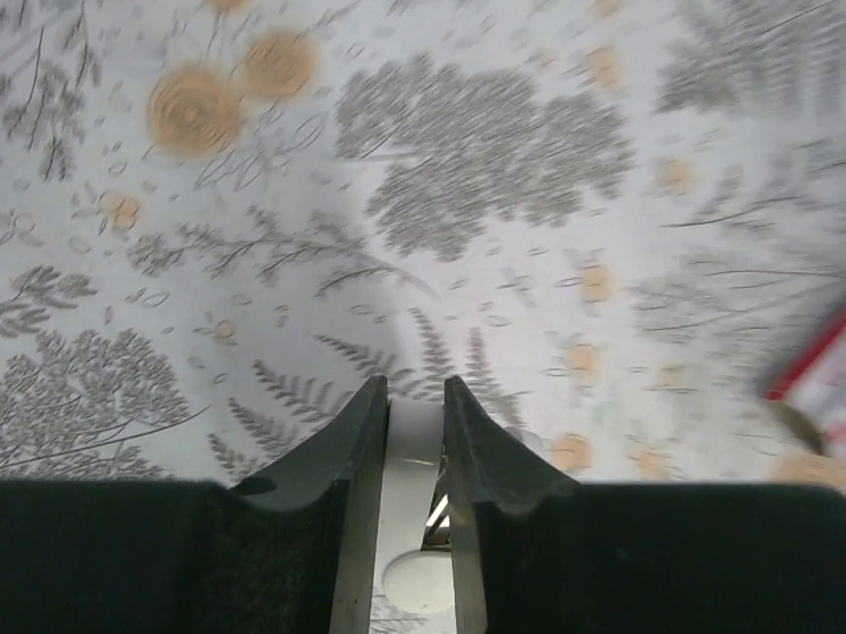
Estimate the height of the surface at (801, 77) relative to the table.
Its height is 0 millimeters.
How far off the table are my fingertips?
The tips are 77 millimeters up.
